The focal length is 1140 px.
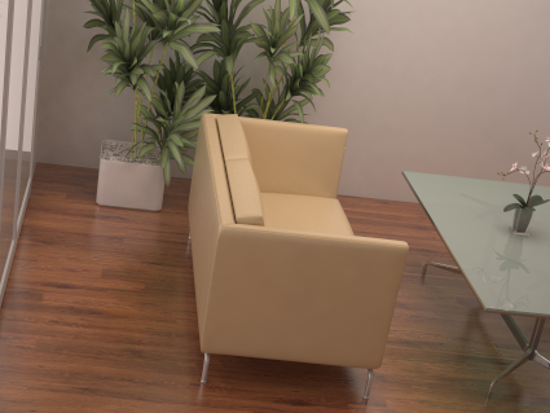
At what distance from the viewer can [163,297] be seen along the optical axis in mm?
6158

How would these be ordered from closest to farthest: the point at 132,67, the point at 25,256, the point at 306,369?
the point at 306,369
the point at 25,256
the point at 132,67

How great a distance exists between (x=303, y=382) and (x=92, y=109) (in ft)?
9.91

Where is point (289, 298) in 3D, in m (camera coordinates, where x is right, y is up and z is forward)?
(0.06, -0.42, 5.23)

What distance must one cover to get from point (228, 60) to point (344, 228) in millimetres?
1388

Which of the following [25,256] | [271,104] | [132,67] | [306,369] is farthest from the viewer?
[271,104]

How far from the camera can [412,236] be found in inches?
300

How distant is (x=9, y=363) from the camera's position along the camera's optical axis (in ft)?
17.1

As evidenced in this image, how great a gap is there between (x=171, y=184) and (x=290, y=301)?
2774mm

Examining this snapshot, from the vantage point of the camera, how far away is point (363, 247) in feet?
17.0

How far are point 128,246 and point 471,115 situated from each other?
270 centimetres

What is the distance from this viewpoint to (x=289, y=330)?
5292mm

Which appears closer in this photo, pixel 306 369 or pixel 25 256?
pixel 306 369

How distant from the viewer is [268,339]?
5.30 meters

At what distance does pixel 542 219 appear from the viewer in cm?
657

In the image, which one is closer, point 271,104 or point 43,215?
point 43,215

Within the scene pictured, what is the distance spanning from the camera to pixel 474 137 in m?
8.12

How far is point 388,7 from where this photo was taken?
7722mm

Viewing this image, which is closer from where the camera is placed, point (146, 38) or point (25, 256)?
point (25, 256)

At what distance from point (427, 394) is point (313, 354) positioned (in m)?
0.66

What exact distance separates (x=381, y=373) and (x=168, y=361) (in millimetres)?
1072

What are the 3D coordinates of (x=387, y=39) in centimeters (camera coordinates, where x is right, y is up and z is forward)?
(73, 109, 780)

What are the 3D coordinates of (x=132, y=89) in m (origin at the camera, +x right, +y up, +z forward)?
(-0.96, 0.78, 7.73)
